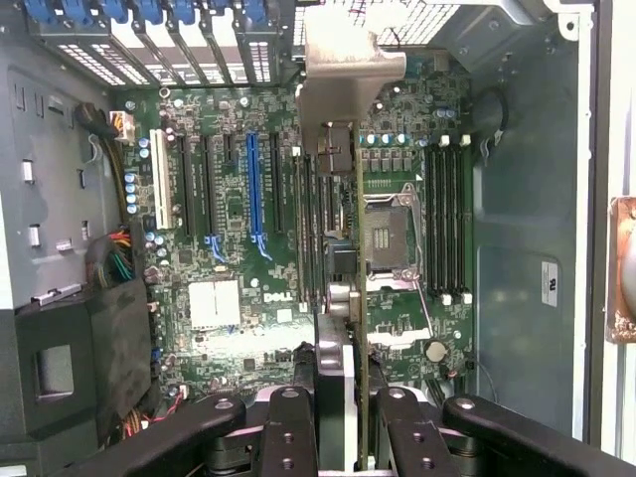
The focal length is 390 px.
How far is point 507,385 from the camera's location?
0.328m

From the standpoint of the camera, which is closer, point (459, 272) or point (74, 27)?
point (74, 27)

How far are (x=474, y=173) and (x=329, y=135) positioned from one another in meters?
0.285

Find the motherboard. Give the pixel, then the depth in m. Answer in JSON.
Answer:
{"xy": [228, 248], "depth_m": 0.360}

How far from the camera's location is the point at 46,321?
0.222 metres

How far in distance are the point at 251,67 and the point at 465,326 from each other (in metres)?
0.306

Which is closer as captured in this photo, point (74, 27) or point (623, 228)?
point (74, 27)

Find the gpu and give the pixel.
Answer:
[343,248]

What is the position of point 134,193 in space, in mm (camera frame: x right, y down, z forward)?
(-162, -44, 346)

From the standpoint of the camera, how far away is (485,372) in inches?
14.31

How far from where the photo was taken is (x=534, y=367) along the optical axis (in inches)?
11.21

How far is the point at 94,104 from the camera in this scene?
1.029ft

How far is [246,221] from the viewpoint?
14.14 inches

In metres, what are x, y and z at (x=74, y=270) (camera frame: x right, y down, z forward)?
(-0.170, 0.019, 0.272)

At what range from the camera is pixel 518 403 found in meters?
0.310

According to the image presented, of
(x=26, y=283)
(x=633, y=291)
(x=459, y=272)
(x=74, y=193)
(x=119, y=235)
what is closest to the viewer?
(x=26, y=283)

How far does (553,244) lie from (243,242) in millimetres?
246

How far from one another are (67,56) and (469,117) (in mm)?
330

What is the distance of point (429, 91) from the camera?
0.364 metres

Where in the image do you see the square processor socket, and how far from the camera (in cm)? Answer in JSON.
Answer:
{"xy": [387, 234], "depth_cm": 37.0}
